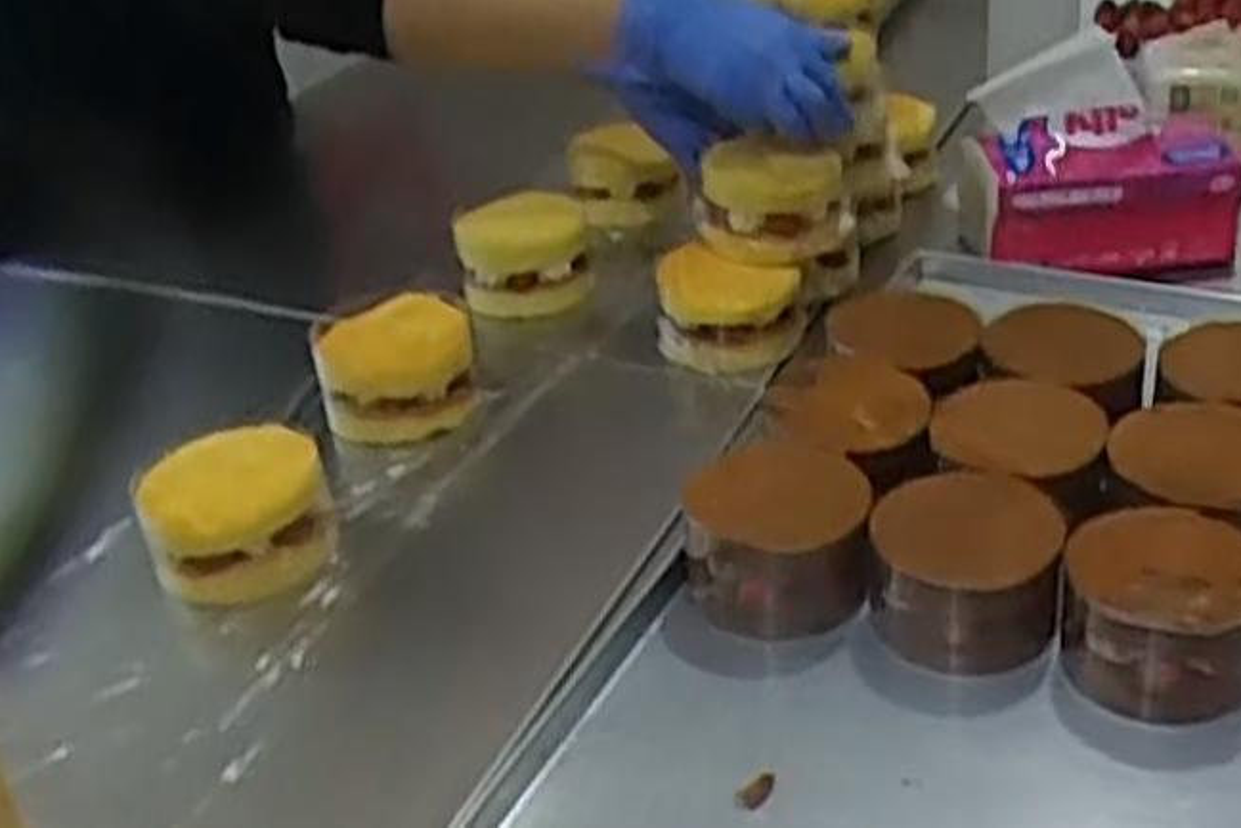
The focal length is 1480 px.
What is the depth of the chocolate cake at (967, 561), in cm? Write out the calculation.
Opposite edges: (967, 471), (967, 676)
True size ≈ 10.5 cm
Apparent size = 676 − 471 = 205 px
Distance = focal length × true size / apparent size = 1480 × 10.5 / 205 = 75.8 cm
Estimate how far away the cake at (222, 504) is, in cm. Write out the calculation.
Opposite edges: (134, 514), (334, 514)
True size ≈ 11.2 cm
Apparent size = 334 − 134 = 200 px
Distance = focal length × true size / apparent size = 1480 × 11.2 / 200 = 82.9 cm
